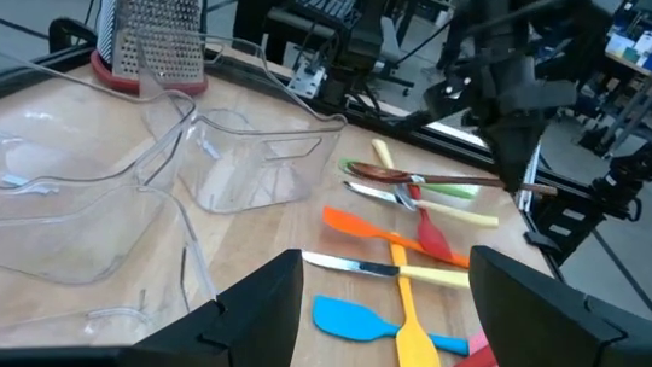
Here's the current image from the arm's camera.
Q1. Camera-to-point (238, 9) range, in mm? No need to be exact.
A1. about 1001 mm

Q2. Camera-wise, point (494, 137) or point (645, 44), which is closer?
A2. point (494, 137)

Q3. Point (30, 284) closer than point (76, 229)? Answer yes or no.
A3. yes

Q4. Determine whether point (117, 342) is located at a distance greater than 440 mm from the camera. Answer yes or no.
A4. no

Q5. How far do you reckon point (30, 284) is from point (494, 137), in mm? No need to be exact.
A5. about 421 mm

